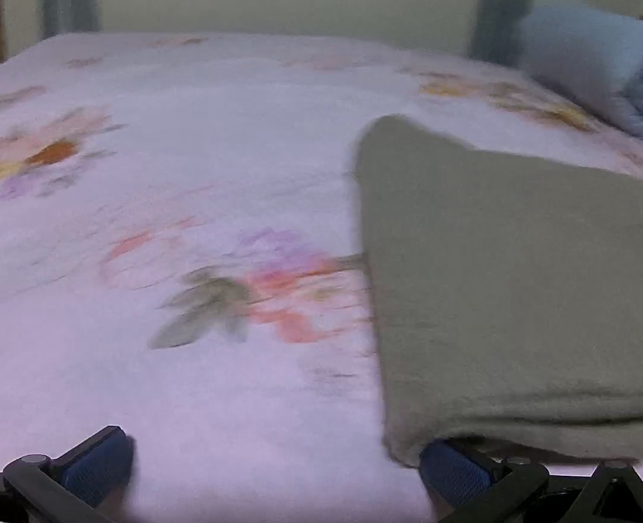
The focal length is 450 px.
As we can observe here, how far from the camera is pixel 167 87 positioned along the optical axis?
0.541m

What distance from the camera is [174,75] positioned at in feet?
1.966

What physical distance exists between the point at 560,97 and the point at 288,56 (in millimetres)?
749

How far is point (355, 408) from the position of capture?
158 mm

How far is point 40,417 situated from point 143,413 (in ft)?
0.137

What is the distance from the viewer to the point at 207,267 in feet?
0.722

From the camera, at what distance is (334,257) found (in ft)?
0.784

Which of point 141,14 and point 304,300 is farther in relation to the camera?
point 141,14

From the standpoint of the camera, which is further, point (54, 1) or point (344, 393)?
point (54, 1)

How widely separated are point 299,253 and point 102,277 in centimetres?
10.4

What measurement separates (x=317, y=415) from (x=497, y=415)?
0.063 metres

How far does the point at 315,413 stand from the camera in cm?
15.3

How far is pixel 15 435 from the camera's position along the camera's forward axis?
125mm

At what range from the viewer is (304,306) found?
202 mm

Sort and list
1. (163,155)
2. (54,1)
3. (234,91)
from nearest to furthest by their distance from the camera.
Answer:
(163,155)
(234,91)
(54,1)

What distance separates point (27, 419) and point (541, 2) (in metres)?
2.095

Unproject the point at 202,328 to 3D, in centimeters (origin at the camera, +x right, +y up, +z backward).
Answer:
(-5.0, -2.8, -18.2)

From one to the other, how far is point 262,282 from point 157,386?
0.256ft

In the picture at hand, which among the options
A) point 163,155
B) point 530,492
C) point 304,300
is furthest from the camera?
point 163,155

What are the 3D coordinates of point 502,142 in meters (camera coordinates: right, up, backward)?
(0.218, 0.148, -0.496)

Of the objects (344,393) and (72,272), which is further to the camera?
(72,272)

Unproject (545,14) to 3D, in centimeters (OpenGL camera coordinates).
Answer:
(68.1, 76.3, -107.6)

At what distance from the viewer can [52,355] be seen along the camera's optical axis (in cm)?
15.9
